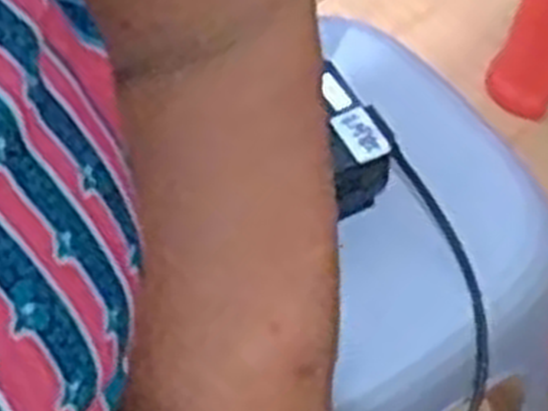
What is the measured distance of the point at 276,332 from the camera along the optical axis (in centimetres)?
29.1

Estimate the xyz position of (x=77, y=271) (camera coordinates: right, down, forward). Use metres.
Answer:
(-0.035, 0.012, 0.203)

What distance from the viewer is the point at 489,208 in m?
0.61

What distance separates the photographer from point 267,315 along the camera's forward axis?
0.29m

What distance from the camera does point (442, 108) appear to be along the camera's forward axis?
64.7cm

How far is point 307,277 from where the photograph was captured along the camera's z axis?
298mm

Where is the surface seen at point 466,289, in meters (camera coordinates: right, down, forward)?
(0.104, 0.045, 0.602)

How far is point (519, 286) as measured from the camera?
0.60m

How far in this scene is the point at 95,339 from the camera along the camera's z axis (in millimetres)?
212

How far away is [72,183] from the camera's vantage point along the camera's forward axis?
0.20 metres

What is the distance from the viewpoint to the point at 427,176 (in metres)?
0.62

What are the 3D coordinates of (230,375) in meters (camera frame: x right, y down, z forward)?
(-0.011, 0.043, 0.284)
